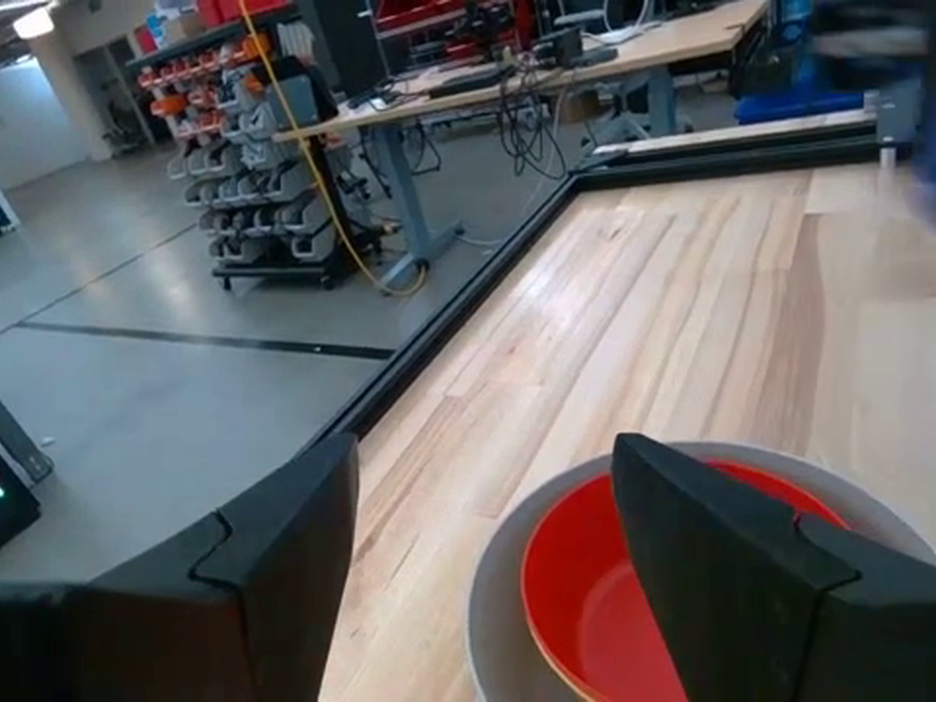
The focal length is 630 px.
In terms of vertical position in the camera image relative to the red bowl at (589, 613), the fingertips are further up.
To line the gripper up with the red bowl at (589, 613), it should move 5 centimetres to the right and 12 centimetres down.
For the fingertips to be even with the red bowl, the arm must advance 10 centimetres.
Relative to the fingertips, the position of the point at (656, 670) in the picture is lower.
